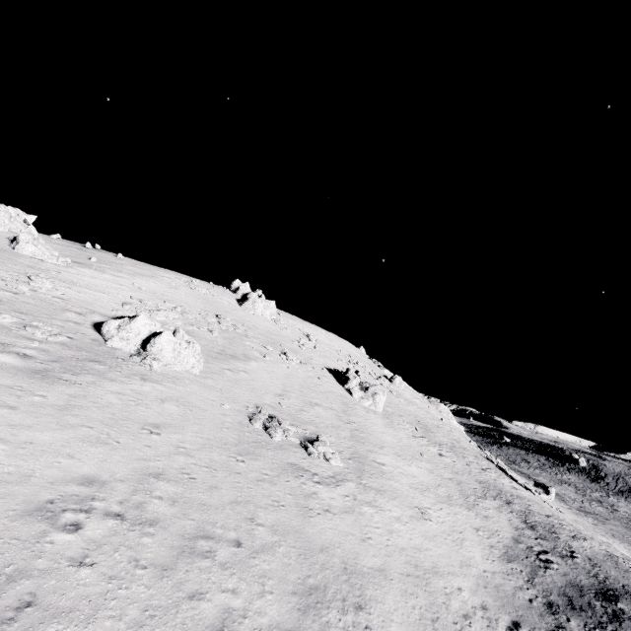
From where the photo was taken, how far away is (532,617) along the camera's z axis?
575 inches

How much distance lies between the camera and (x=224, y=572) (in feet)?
33.0

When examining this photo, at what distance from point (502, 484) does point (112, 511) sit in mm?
35529

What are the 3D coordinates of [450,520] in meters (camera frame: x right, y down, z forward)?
(8.93, 13.58, 20.94)

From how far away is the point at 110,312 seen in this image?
26781 mm

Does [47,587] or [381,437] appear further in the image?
[381,437]

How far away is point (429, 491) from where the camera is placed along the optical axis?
23781 millimetres

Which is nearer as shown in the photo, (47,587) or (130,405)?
(47,587)

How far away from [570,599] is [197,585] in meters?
19.9

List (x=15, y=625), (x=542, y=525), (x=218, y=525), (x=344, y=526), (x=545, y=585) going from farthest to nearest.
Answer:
(x=542, y=525) → (x=545, y=585) → (x=344, y=526) → (x=218, y=525) → (x=15, y=625)

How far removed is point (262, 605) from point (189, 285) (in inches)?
1621

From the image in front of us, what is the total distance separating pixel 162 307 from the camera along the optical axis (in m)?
33.0

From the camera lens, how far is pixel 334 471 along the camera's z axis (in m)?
19.8

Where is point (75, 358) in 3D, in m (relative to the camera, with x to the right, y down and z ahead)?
(-13.80, 2.47, 18.14)

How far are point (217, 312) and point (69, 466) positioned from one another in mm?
30489

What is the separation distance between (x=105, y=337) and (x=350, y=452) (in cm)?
1926

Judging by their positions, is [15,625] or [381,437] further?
[381,437]

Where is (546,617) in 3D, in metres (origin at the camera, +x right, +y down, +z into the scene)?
(10.92, 14.27, 14.90)

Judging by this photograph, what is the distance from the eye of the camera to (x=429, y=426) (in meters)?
44.7

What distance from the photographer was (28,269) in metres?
27.6

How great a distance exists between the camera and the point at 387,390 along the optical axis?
54.2m

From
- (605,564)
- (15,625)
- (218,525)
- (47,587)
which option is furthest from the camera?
(605,564)

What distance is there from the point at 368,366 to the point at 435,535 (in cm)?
4885
